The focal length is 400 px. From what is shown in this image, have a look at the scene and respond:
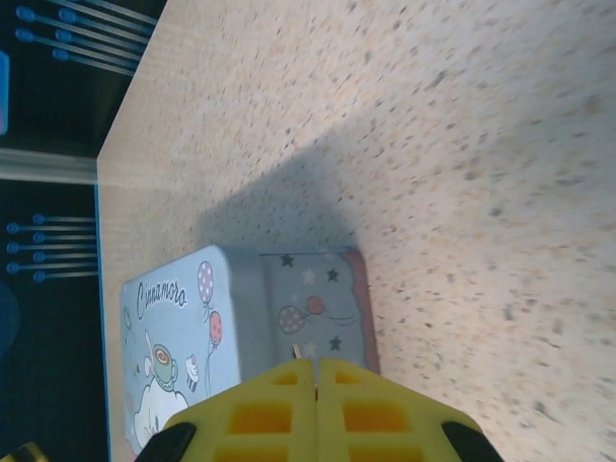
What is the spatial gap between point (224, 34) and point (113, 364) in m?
0.539

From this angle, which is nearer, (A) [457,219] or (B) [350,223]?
(A) [457,219]

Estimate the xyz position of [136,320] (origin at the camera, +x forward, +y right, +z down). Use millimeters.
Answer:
(243, -106, 55)

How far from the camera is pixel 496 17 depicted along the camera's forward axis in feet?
0.473

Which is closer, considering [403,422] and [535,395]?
[403,422]

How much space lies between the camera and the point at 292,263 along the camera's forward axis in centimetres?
16.9

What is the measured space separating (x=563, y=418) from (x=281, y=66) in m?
0.235

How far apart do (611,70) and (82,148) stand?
839 mm

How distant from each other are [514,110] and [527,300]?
0.067 metres

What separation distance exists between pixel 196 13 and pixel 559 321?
15.40 inches

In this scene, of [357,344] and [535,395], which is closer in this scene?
[535,395]

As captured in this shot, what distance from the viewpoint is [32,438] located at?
658 millimetres

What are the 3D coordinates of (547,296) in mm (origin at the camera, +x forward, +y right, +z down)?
(130, 79, 22)

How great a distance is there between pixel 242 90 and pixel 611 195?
24.8 cm

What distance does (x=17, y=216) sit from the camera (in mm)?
728

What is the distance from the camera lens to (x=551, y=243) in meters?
0.129

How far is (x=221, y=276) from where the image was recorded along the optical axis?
0.499 ft

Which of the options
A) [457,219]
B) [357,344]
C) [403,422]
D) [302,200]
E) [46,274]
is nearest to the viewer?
[403,422]

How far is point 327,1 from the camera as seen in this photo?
221mm

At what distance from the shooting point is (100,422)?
2.351 ft

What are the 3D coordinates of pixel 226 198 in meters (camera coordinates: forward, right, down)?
(0.317, -0.065, -0.026)

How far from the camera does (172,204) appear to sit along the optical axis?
417 millimetres

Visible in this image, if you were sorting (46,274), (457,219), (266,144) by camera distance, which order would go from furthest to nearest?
(46,274) > (266,144) > (457,219)
